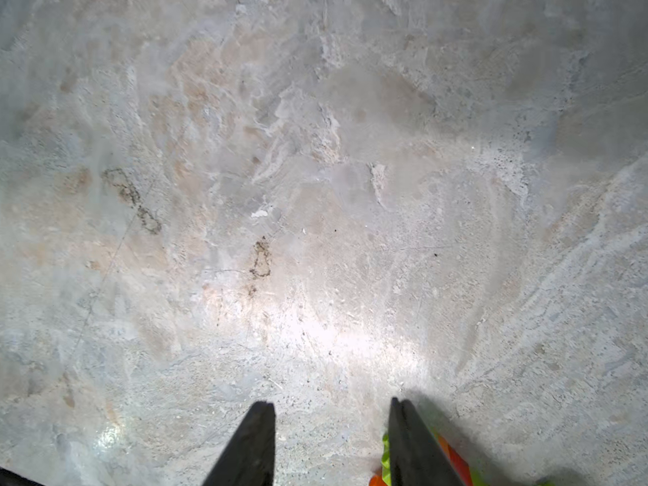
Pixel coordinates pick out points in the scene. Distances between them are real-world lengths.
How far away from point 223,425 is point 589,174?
0.291 meters

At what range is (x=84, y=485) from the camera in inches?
12.36

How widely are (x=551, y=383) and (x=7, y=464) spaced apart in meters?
0.471

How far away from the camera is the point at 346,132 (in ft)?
0.653

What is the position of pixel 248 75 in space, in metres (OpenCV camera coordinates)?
(-0.046, -0.096, 0.201)

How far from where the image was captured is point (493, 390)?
22.0 cm

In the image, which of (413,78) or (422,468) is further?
(413,78)

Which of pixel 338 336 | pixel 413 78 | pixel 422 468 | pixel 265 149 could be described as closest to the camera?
pixel 422 468

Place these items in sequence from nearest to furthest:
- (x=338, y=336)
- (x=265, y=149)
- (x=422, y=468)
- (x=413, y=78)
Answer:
(x=422, y=468) → (x=413, y=78) → (x=265, y=149) → (x=338, y=336)

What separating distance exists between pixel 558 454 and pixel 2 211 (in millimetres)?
430

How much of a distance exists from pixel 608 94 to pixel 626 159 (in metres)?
0.034

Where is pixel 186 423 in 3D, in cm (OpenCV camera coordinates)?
(-10.9, 13.3, 27.4)

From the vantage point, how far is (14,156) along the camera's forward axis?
0.808 ft

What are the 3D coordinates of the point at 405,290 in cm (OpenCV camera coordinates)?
(5.2, 2.7, 21.5)

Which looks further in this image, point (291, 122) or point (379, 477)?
point (379, 477)

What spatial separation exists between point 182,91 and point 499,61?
188mm

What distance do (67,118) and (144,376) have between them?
18.7cm

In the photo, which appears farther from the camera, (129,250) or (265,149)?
(129,250)

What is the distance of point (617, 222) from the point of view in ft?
0.606

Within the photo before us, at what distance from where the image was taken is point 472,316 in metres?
0.211

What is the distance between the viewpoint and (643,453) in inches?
8.26

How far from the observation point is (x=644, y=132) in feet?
0.566

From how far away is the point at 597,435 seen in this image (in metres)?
0.214
